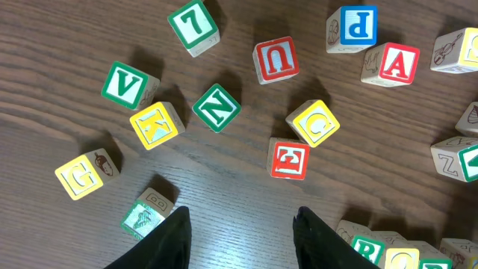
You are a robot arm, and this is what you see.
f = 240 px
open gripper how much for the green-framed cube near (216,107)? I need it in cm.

3.0

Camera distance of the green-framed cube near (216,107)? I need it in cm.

19.4

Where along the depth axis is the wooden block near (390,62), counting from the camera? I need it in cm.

19.4

